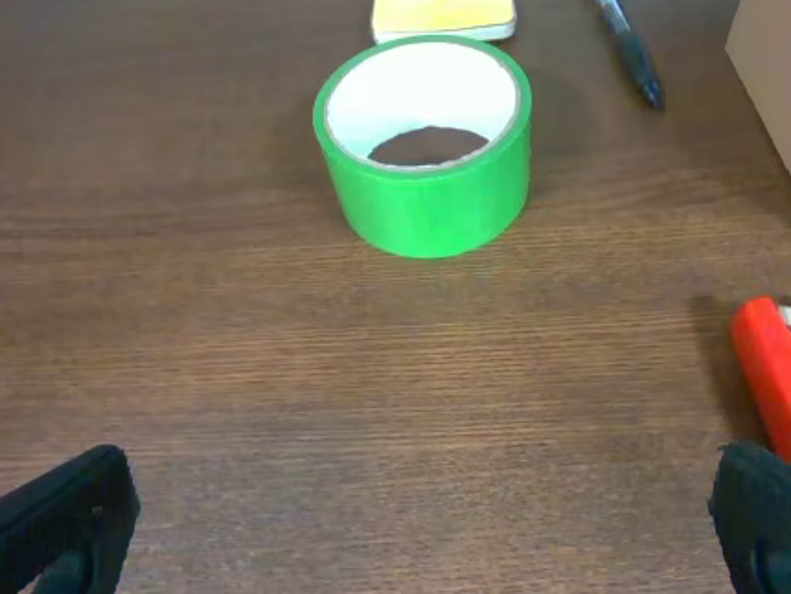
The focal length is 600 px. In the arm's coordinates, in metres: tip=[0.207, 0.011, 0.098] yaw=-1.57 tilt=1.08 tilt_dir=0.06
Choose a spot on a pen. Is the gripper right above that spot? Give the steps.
Pen: pixel (637, 59)
Going straight down, the gripper lands at: (466, 580)
Gap right in the image ≈ 0.096 m
Gap up in the image ≈ 0.238 m
Image right, in the arm's axes = (cos(yaw), sin(yaw)) = (cos(-1.57), sin(-1.57)) = (0.001, -1.000)
Image up, in the arm's axes = (-sin(yaw), cos(yaw)) = (1.000, 0.001)
Move = gap right * image right + gap up * image up = 0.096 * (0.001, -1.000) + 0.238 * (1.000, 0.001) = (0.238, -0.096) m
Target = tip + move = (0.207, 0.011) + (0.238, -0.096) = (0.445, -0.085) m
Length of the move = sqrt(0.238^2 + (-0.096)^2) = 0.257 m
Lined up (within 0.02 m)? 0.257 >= 0.02, so no
